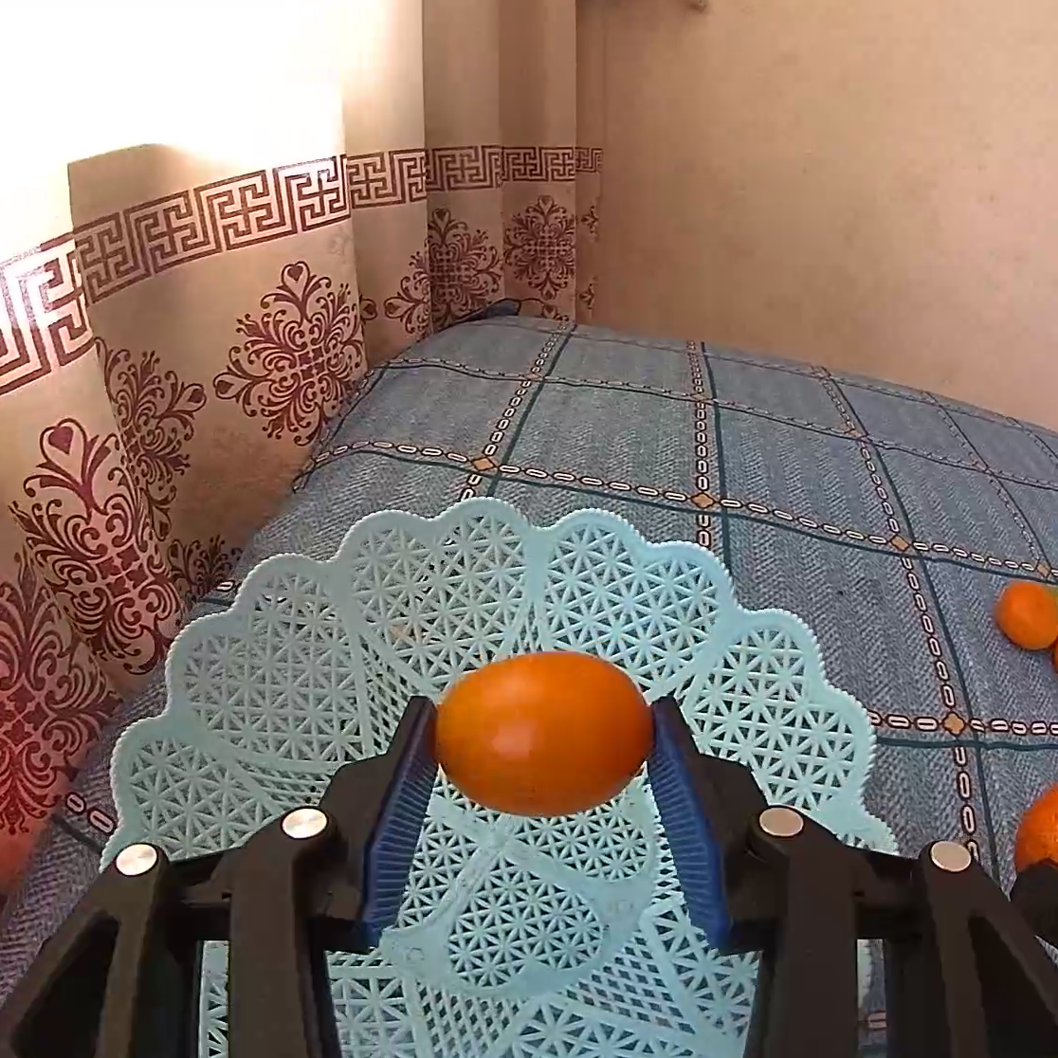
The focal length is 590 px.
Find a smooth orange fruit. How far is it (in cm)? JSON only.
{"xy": [544, 730], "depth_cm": 10.3}
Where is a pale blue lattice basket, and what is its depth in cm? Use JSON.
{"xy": [318, 647], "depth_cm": 19.9}
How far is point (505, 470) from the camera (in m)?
0.333
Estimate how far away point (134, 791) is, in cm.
12.7
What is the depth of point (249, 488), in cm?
40.2
